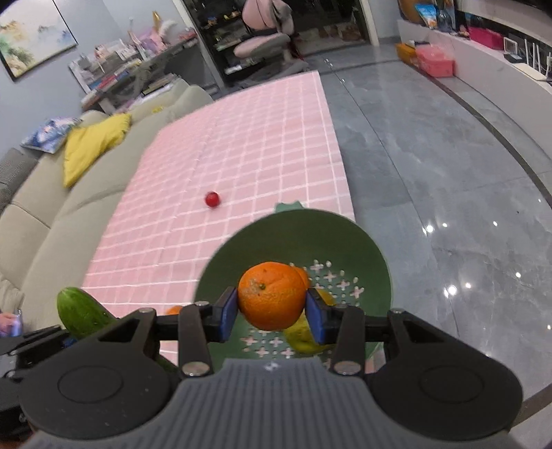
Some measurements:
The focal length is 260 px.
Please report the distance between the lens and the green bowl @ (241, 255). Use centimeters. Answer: 30.2
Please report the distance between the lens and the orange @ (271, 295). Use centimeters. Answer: 12.5
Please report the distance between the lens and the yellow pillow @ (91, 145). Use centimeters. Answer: 108.9
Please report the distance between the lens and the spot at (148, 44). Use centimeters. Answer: 183.9
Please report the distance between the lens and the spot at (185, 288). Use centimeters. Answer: 38.2
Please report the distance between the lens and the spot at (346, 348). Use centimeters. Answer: 6.6
